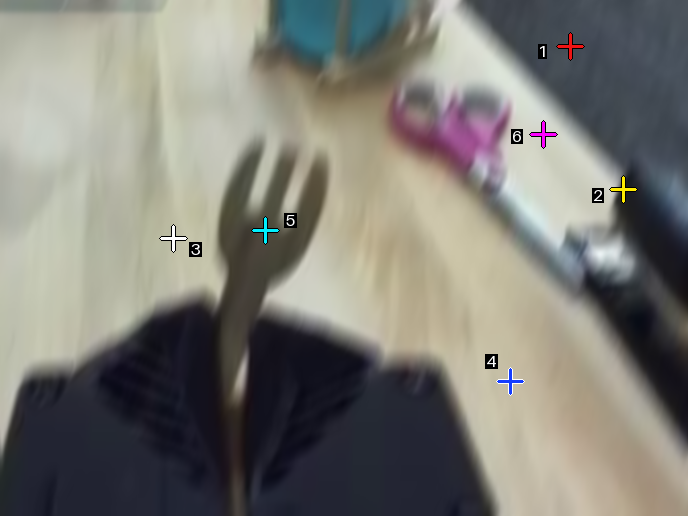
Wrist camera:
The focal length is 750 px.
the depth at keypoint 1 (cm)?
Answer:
268.8 cm.
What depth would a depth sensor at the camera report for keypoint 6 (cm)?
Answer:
50.7 cm.
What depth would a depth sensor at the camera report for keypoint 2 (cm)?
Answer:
36.9 cm.
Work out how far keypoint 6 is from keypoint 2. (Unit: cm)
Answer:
14.7 cm.
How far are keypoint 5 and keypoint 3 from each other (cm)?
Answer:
20.5 cm.
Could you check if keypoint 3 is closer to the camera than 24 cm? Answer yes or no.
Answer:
No.
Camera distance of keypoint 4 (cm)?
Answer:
33.8 cm.
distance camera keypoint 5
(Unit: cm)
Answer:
19.6 cm.
